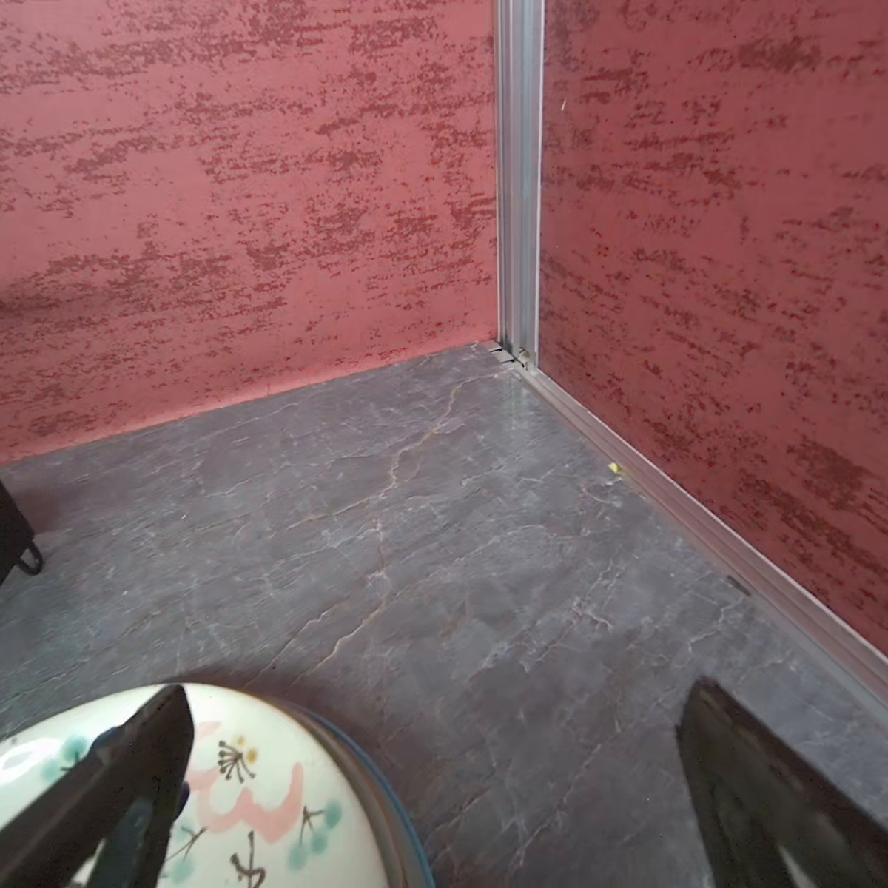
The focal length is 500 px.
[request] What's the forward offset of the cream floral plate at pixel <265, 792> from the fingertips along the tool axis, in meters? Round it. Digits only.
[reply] 0.05
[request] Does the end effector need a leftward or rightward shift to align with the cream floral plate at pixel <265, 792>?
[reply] left
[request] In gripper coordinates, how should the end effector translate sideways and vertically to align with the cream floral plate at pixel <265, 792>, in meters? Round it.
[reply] 0.06 left; 0.11 down
